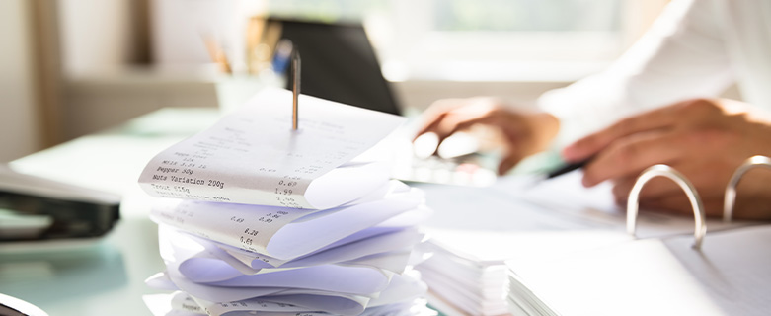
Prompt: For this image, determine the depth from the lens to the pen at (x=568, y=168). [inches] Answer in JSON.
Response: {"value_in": 26.1}

